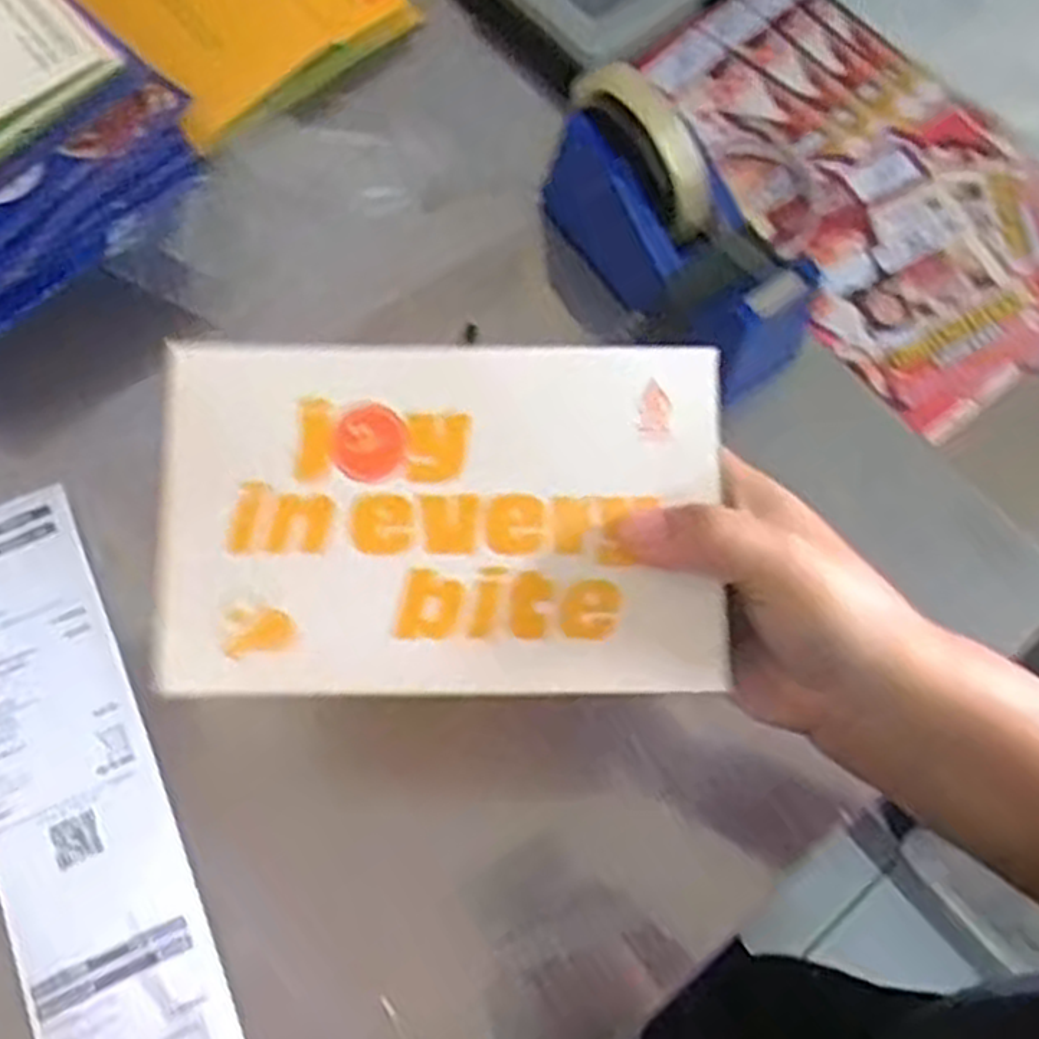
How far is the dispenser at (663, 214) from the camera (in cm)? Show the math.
Edge pixels: (573, 92), (798, 354)
Real size ≈ 17.7 cm
Apparent size = √((798 - 573)² + (354 - 92)²) = 345 px
Focal length ≈ 1100 px
Depth = focal length · real size / apparent size = 1100 · 17.7 / 345 = 56.4 cm
